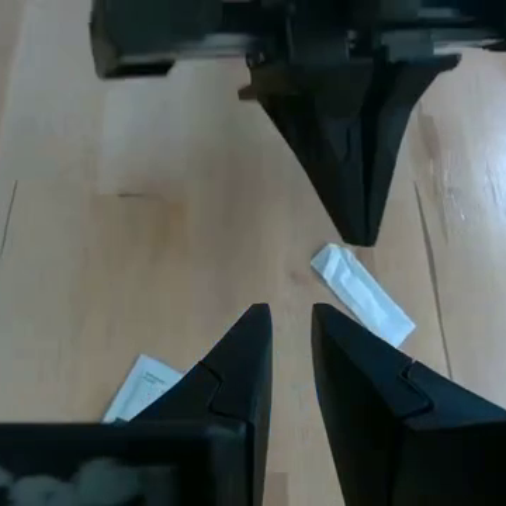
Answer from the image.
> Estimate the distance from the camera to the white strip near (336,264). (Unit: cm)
23.4 cm.
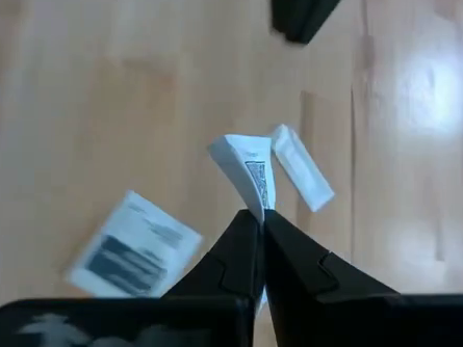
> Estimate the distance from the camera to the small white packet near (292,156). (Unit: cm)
22.9 cm.
